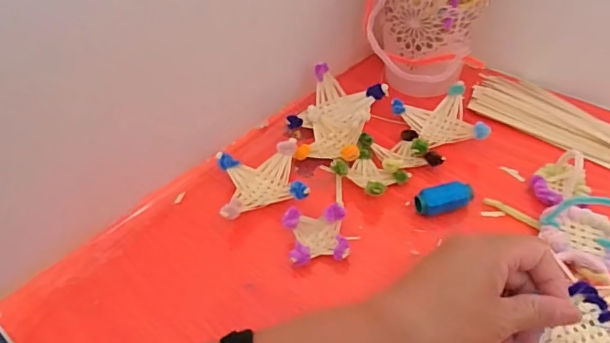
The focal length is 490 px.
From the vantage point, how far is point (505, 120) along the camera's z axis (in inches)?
21.90

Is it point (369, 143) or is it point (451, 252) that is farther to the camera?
point (369, 143)

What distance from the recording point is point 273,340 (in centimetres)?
28.5

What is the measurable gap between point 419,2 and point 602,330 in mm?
346

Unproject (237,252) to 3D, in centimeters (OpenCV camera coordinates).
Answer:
(-6.6, 7.9, 47.7)

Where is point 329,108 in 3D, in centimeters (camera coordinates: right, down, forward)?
(3.0, -7.5, 58.2)

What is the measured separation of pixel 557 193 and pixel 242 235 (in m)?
0.312

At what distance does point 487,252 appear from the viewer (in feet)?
0.954

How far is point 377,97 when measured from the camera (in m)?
0.578

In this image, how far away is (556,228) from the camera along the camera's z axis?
0.440m

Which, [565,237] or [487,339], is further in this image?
[565,237]

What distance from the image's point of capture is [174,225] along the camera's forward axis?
0.491 metres

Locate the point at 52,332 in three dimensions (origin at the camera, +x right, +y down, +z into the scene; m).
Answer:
(-0.231, 0.147, 0.445)

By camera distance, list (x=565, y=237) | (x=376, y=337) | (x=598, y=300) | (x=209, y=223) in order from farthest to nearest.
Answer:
(x=209, y=223)
(x=565, y=237)
(x=598, y=300)
(x=376, y=337)

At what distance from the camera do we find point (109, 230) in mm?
471

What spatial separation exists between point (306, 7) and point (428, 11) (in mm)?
153

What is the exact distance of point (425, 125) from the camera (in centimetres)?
56.4

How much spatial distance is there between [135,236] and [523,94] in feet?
1.539

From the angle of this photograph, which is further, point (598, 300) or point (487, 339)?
point (598, 300)

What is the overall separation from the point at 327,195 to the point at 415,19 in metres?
0.212

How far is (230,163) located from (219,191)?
0.120 feet

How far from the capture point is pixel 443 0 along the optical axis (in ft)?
1.659

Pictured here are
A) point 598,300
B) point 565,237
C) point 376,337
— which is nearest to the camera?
point 376,337
